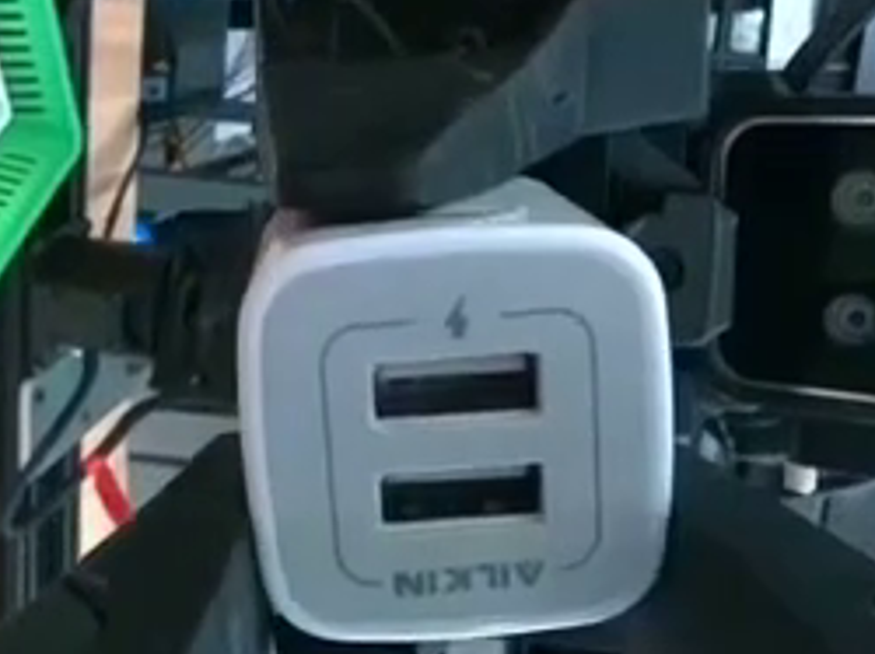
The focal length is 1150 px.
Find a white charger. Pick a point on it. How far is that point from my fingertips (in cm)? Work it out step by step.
Where the fingertips would meet: at (465, 493), depth: about 10.9 cm
White charger: at (456, 456), depth: about 8.5 cm
Ahead = object depth - fingertip depth = 8.5 - 10.9 = -2.4 cm
Right of the fingertips: about -0.3 cm
Down from the fingertips: about -0.7 cm
Total distance = sqrt(ahead^2 + right^2 + down^2) = sqrt((-2.4)^2 + (-0.3)^2 + (-0.7)^2) = 2.5 cm
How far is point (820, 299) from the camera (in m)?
0.176
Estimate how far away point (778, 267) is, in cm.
17.8
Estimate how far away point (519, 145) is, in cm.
11.2
